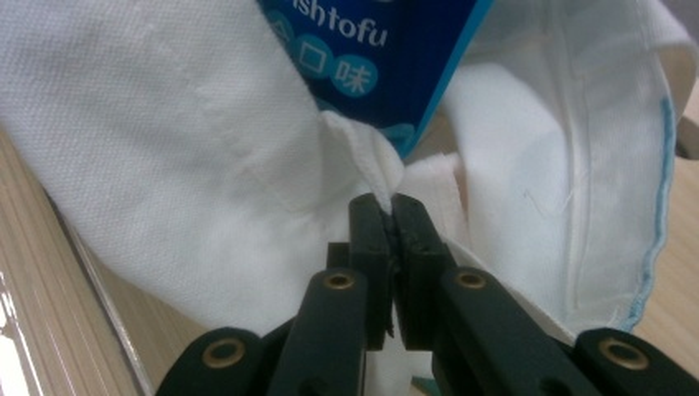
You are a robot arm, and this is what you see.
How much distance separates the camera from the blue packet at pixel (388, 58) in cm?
11.0
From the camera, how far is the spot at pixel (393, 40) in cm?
10.5
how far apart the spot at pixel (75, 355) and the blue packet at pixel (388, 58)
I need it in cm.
17.7
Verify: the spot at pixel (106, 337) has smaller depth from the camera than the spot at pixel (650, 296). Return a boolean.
True
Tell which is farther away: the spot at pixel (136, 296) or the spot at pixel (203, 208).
spot at pixel (136, 296)
